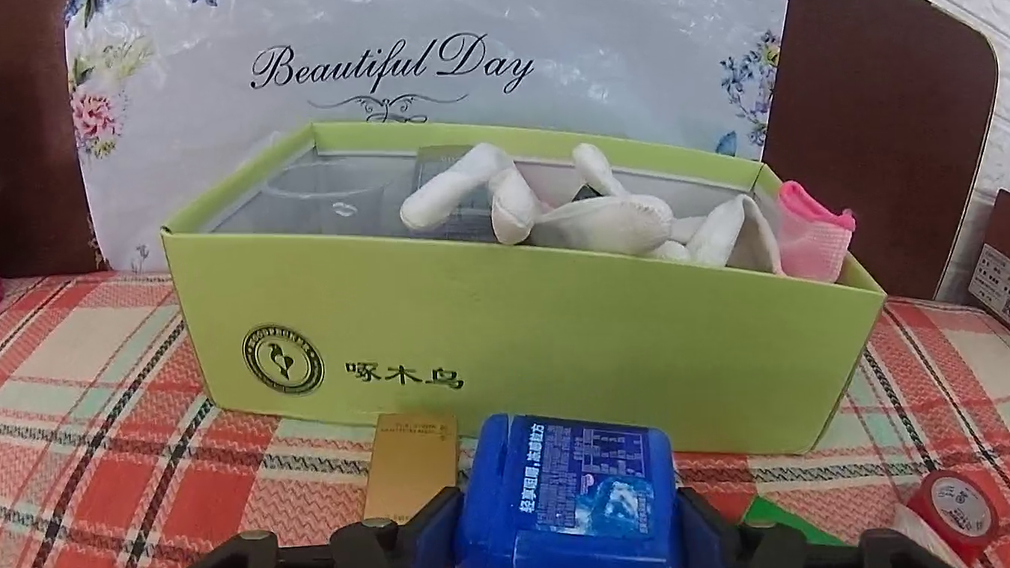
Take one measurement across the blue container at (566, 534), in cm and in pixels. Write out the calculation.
Physical span ≈ 5.5 cm
Edge pixels: (458, 525), (679, 544)
Span in the image = √((679 − 458)² + (544 − 525)²) = 222 px
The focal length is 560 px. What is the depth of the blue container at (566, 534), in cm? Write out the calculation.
Depth = focal length × physical span ÷ span in the image = 560 × 5.5 ÷ 222 = 13.9 cm
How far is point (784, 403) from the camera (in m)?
0.217
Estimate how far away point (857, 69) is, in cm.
30.5
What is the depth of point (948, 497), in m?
0.205
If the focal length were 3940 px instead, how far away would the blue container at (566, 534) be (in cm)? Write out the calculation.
Depth = focal length × physical span ÷ span in the image = 3940 × 5.5 ÷ 222 = 97.6 cm
